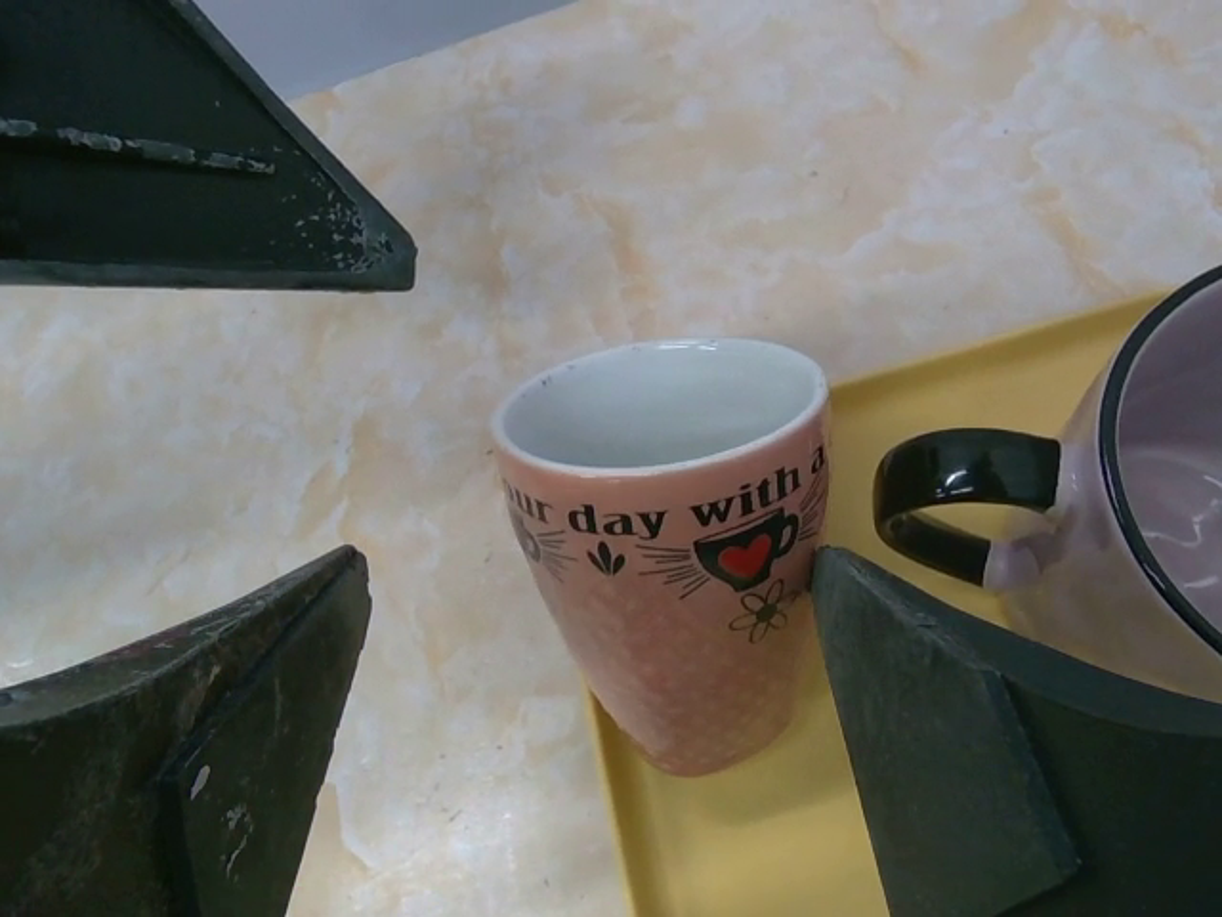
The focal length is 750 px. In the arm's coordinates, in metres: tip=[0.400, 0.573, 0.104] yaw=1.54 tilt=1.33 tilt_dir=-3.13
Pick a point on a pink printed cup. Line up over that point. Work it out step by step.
Pink printed cup: at (621, 453)
Spot straight below the gripper: (592, 566)
Offset right in the image ~ 0.004 m
Offset up in the image ~ 0.032 m
Image right, in the arm's axes = (cos(yaw), sin(yaw)) = (cos(1.54), sin(1.54)) = (0.031, 1.000)
Image up, in the arm's axes = (-sin(yaw), cos(yaw)) = (-1.000, 0.031)
Move = offset right * image right + offset up * image up = 0.004 * (0.031, 1.000) + 0.032 * (-1.000, 0.031) = (-0.032, 0.005) m
Goal = tip + move = (0.400, 0.573) + (-0.032, 0.005) = (0.368, 0.578) m
Length of the move = sqrt((-0.032)**2 + 0.005**2) = 0.032 m
Lined up already (within 0.02 m)? 0.032 >= 0.02, so no
